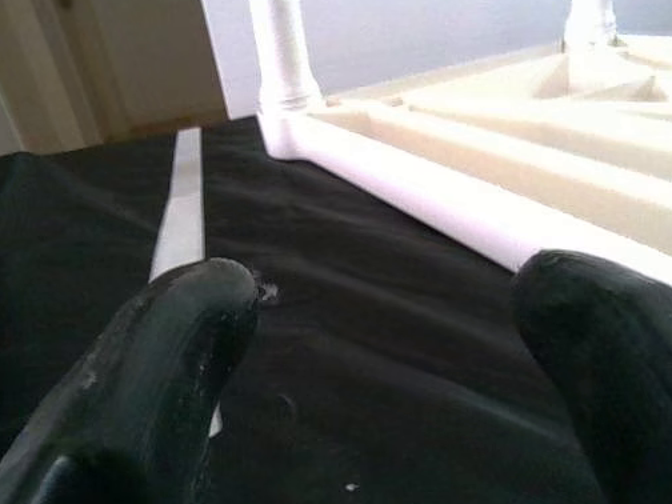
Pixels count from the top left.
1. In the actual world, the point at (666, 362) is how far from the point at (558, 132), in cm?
Just about 31.3 centimeters.
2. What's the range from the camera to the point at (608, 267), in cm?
It's 8.1 centimeters away.
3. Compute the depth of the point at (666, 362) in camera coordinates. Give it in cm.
6.2 centimeters from the camera.
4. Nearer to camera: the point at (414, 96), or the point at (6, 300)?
The closer one is the point at (6, 300).
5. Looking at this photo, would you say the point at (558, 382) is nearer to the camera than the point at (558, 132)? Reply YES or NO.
YES
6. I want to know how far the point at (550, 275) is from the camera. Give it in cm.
Somewhere near 8.7 centimeters.
